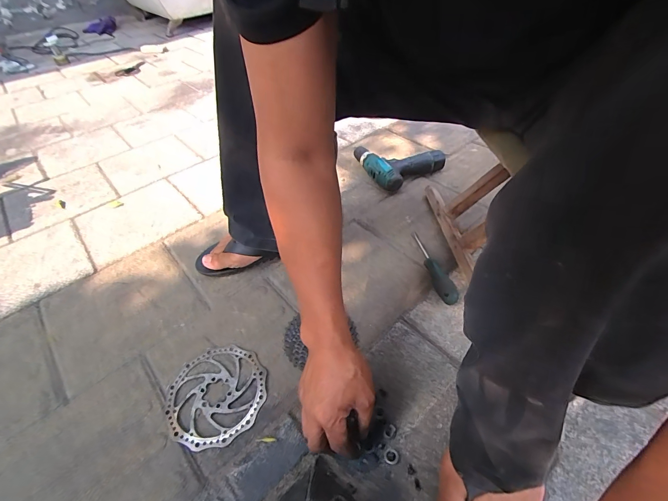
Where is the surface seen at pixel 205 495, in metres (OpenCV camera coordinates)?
(-0.163, 0.312, 0.418)

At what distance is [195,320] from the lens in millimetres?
603

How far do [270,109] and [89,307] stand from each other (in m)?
0.544

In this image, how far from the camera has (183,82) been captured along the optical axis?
1.435 metres

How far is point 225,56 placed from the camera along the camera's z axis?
0.439 meters

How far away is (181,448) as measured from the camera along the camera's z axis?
45.3cm

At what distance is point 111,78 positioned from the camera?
1.531 m

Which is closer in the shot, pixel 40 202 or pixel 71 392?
pixel 71 392

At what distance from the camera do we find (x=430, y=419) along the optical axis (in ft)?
1.542

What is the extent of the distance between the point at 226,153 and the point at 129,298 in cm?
34.3

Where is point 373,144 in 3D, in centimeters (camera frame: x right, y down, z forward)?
(11.9, -32.3, 100.2)

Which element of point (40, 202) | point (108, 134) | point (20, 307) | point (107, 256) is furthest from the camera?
point (108, 134)

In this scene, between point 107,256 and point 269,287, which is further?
point 107,256

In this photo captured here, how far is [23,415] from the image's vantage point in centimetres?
48.7

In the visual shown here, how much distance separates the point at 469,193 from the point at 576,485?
502mm

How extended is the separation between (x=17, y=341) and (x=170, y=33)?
6.573 ft

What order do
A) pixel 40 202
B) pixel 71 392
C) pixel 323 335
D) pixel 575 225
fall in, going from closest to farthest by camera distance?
pixel 575 225 < pixel 323 335 < pixel 71 392 < pixel 40 202

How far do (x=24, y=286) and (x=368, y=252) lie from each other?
27.37 inches

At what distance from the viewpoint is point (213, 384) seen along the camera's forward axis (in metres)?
0.515

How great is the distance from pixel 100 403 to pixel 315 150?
19.57 inches

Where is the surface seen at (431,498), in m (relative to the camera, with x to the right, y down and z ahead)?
(0.119, 0.305, 0.404)

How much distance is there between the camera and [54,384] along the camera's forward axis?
51.4 cm

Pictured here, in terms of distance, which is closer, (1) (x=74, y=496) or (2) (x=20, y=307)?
(1) (x=74, y=496)
